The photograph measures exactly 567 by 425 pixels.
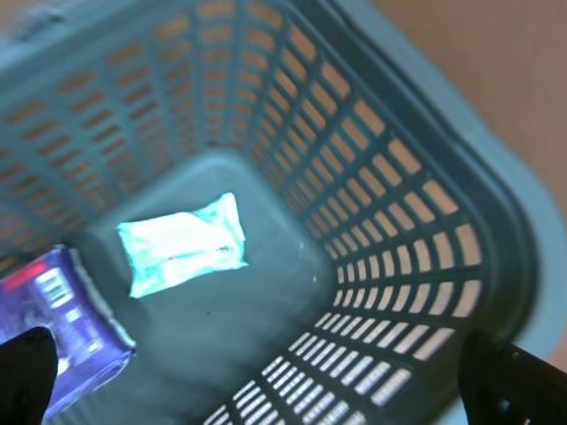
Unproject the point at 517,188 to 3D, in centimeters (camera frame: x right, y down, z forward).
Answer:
(12.2, -1.3, 21.1)

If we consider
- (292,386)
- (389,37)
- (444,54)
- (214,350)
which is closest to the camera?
(389,37)

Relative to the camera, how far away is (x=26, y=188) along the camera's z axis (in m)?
0.277

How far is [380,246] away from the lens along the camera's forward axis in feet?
1.109

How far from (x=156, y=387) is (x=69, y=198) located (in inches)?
8.14

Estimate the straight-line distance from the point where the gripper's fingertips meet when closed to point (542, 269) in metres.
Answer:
0.175

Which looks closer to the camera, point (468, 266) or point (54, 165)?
point (468, 266)

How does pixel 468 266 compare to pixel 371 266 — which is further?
pixel 371 266

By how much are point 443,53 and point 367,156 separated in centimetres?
32.4

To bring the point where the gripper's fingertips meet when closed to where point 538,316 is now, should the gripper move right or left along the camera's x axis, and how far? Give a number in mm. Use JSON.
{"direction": "right", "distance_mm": 132}

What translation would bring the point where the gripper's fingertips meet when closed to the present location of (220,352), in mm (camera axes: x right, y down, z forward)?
(-58, 113, 304)

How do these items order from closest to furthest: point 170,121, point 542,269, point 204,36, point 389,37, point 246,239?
point 542,269 → point 389,37 → point 204,36 → point 170,121 → point 246,239

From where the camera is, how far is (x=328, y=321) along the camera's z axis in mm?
385

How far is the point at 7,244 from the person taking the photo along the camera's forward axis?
1.043ft

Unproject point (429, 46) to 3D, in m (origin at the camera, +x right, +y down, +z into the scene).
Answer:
(0.194, -0.222, 0.529)

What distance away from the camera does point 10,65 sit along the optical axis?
0.192 meters

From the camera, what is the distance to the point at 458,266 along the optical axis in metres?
0.256

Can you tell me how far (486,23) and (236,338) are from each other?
452 millimetres

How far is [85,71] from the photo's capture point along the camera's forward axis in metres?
0.228

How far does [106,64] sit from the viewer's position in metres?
0.235

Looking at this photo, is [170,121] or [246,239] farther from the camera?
[246,239]

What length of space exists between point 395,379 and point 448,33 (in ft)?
1.443

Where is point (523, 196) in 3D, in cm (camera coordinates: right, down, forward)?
(12.5, -0.8, 21.0)

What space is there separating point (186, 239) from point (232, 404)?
169mm

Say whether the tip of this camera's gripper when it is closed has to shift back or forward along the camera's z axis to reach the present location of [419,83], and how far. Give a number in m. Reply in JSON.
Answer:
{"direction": "forward", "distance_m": 0.125}

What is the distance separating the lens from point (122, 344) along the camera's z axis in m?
0.344

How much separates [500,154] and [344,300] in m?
0.225
